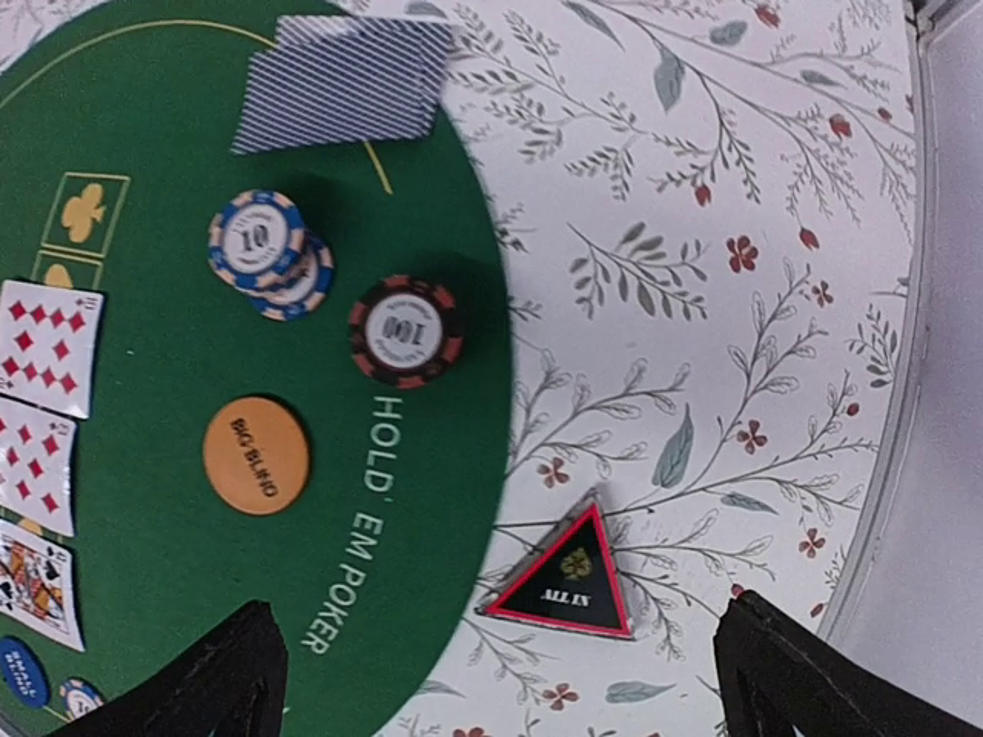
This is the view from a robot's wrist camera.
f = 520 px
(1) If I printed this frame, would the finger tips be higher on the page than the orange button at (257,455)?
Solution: No.
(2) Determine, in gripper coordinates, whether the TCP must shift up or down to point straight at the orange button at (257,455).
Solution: Down.
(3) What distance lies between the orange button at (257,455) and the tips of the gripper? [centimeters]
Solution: 14 cm.
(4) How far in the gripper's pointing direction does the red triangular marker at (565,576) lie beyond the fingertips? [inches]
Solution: 3 in.
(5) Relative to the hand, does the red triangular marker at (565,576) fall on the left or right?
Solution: Right.
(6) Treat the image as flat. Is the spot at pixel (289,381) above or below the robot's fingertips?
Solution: Above.
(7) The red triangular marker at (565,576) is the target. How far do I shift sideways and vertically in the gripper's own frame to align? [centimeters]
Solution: Right: 3 cm, down: 7 cm.
